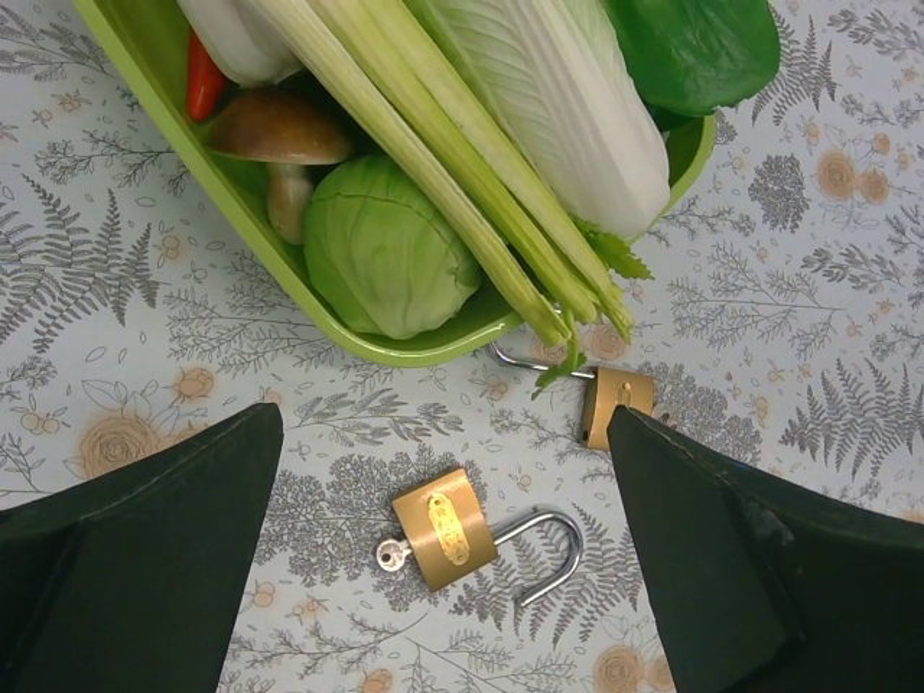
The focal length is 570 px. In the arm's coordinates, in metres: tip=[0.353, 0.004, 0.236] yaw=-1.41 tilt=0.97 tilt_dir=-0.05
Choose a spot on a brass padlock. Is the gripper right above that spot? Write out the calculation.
Brass padlock: pixel (451, 540)
Where the gripper would land: (351, 399)
Error right in the picture: about 0.061 m
Error up in the picture: about -0.088 m
Picture right, in the arm's axes = (cos(yaw), sin(yaw)) = (cos(-1.41), sin(-1.41)) = (0.160, -0.987)
Picture up, in the arm's axes = (-sin(yaw), cos(yaw)) = (0.987, 0.160)
Move = error right * picture right + error up * picture up = 0.061 * (0.160, -0.987) + (-0.088) * (0.987, 0.160) = (-0.077, -0.074) m
Goal = tip + move = (0.353, 0.004) + (-0.077, -0.074) = (0.276, -0.070) m
Distance to move = sqrt((-0.077)^2 + (-0.074)^2) = 0.107 m
Lined up (within 0.02 m)? 0.107 >= 0.02, so no
